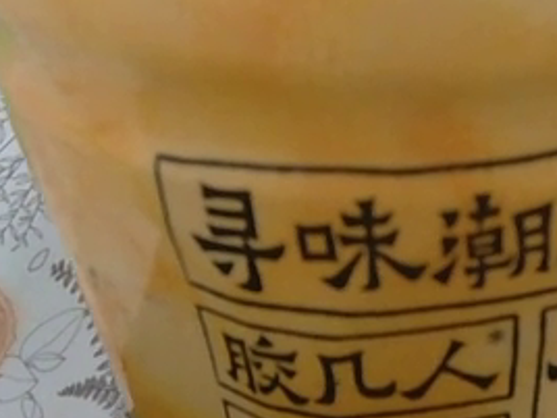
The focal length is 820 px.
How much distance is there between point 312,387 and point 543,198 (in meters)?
0.022

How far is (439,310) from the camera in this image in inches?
2.18

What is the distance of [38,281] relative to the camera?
29.2 cm

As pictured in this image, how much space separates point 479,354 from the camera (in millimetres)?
57

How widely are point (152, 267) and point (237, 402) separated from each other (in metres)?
0.013

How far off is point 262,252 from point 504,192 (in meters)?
0.016

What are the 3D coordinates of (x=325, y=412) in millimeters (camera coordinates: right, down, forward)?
(4, 16, 61)

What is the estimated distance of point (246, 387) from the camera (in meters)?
0.063

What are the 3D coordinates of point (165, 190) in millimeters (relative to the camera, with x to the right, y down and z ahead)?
(-7, -1, 56)

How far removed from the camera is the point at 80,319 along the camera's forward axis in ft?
0.921

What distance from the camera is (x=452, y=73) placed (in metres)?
0.047

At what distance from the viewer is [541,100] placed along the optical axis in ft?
0.158

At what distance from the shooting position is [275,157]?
52 mm

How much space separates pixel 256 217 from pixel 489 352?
0.064ft

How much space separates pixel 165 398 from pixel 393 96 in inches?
1.41

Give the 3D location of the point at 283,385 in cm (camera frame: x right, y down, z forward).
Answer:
(0.0, 1.3, 6.1)

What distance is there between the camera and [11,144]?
32.4cm
